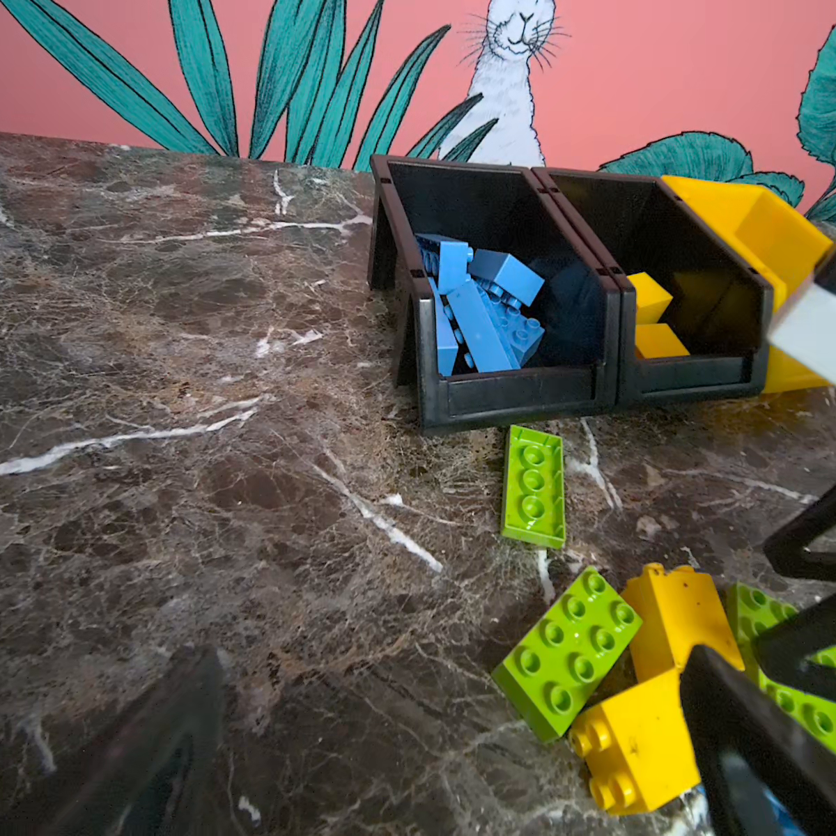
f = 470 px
### To bring the yellow brick at pixel <652, 297> within the gripper's grasp, should the gripper travel toward the camera image's left side?
no

### Suppose the blue brick at pixel <499, 268> was accidentally set down in the yellow brick at pixel <652, 297>'s spot. To return it, should it go right or left in this view?
left

